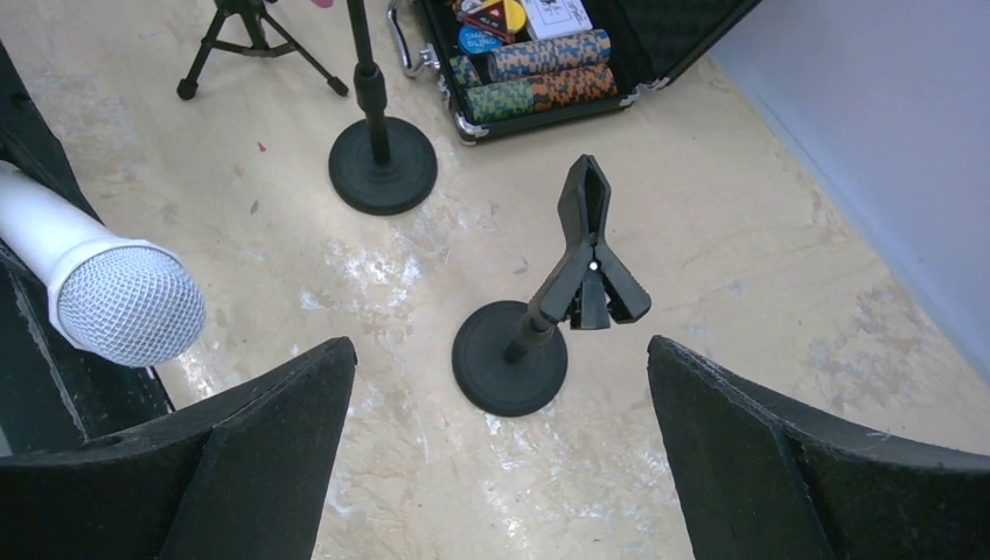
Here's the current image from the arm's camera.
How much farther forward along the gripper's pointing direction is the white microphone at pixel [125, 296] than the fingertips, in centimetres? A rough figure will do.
4
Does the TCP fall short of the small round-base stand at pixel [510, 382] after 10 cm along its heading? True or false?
true
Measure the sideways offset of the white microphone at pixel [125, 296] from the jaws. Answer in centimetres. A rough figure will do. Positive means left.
+14
